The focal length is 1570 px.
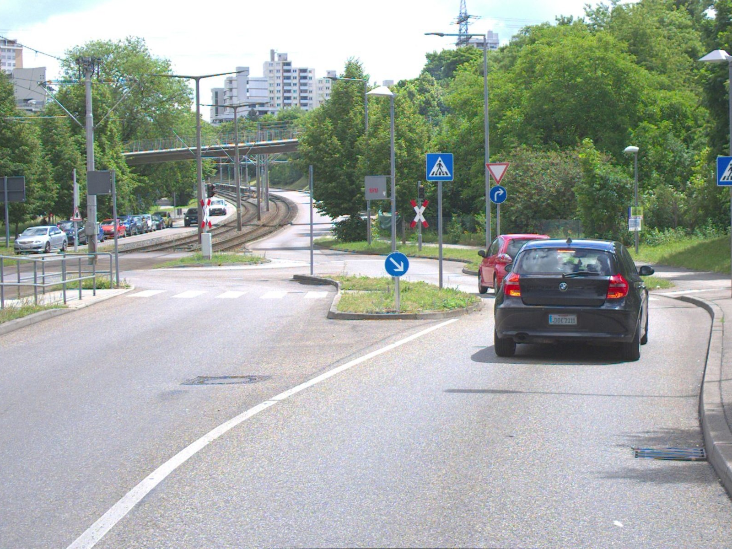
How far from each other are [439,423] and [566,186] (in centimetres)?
5737

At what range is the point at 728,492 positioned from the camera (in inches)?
369

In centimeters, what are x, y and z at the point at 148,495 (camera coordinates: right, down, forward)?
(-126, 128, 912)

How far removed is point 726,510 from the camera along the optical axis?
29.1 ft

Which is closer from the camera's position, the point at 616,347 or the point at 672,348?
the point at 616,347

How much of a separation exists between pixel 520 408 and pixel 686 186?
169 feet

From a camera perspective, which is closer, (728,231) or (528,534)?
(528,534)

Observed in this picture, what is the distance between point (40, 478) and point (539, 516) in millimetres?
3214

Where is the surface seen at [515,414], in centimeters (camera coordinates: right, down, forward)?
(126, 117, 1320)

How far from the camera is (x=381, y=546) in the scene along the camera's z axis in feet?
25.7

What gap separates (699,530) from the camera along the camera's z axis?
8.23m

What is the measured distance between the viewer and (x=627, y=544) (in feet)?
25.9

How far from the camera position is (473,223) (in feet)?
253

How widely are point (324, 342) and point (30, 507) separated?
12.2 meters

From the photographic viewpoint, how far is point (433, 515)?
8621 mm

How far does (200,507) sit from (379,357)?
379 inches

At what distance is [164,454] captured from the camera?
10793mm

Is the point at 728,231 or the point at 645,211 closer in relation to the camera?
the point at 645,211

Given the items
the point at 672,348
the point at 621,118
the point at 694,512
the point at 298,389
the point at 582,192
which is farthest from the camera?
the point at 621,118

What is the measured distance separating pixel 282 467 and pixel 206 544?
237 centimetres

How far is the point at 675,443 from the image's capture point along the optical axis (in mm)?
11577

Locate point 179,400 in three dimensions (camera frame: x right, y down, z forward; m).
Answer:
(-1.69, 1.13, 14.20)

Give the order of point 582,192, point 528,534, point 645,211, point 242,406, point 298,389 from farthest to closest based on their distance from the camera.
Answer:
point 582,192
point 645,211
point 298,389
point 242,406
point 528,534
